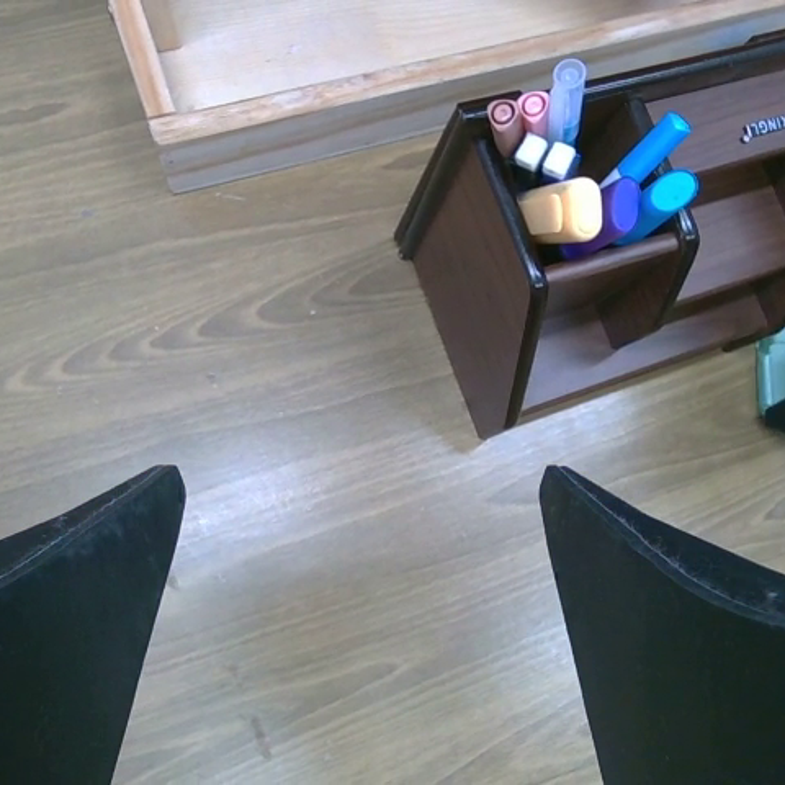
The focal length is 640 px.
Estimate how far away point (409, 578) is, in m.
0.358
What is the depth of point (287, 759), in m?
0.329
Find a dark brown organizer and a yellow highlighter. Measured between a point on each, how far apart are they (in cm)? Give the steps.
Dark brown organizer: at (591, 314), depth ≈ 35.8 cm
Yellow highlighter: at (563, 211), depth ≈ 24.2 cm
Offset across the image ≈ 5.3 cm
Depth offset = 35.8 - 24.2 = 11.6 cm
Total distance = √(offset across the image² + depth offset²) = √(5.3² + 11.6²) = 12.8 cm
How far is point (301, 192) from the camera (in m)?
0.401
